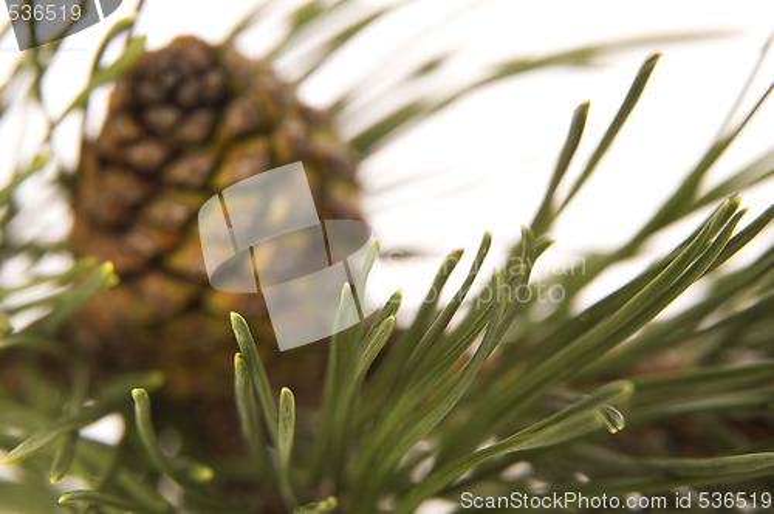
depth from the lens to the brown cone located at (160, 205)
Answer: Roughly 18.3 cm.
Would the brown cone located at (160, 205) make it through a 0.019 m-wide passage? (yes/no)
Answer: No.
